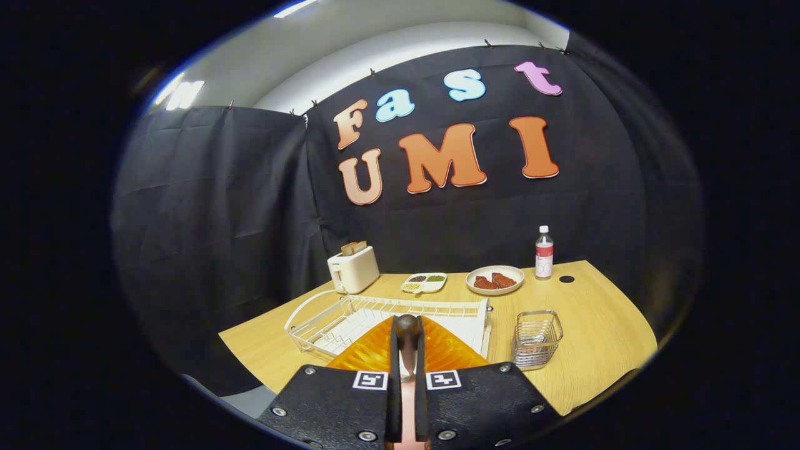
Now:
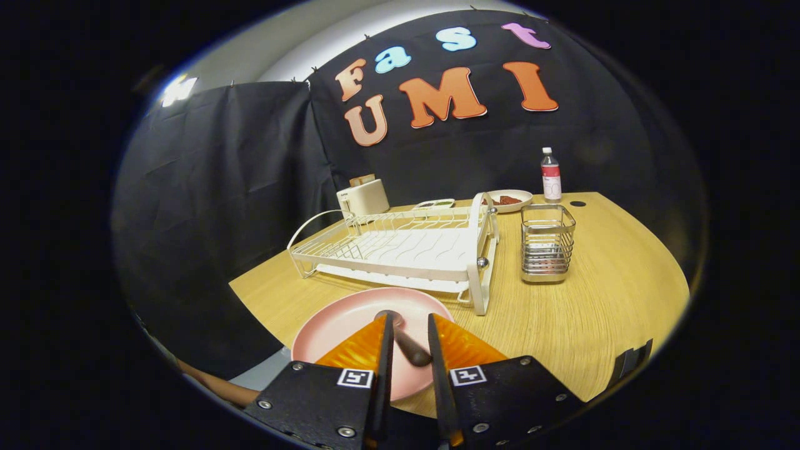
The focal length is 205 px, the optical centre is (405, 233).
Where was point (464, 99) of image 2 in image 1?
[464, 164]
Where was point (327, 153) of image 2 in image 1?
[318, 204]
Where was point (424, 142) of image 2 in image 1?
[419, 208]
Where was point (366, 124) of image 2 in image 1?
[360, 180]
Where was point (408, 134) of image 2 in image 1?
[403, 198]
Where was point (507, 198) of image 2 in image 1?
[499, 276]
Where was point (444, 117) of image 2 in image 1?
[441, 184]
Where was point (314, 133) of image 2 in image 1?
[306, 181]
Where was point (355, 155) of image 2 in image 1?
[346, 211]
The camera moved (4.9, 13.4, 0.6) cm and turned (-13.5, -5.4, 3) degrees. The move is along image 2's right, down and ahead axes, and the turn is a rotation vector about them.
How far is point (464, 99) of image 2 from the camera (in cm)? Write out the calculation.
In image 1: (464, 164)
Lens distortion: too large to triangulate
Estimated depth ≈ 67.8 cm
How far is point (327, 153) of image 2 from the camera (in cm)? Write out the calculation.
In image 1: (318, 204)
Lens distortion: too large to triangulate
Estimated depth ≈ 119.6 cm
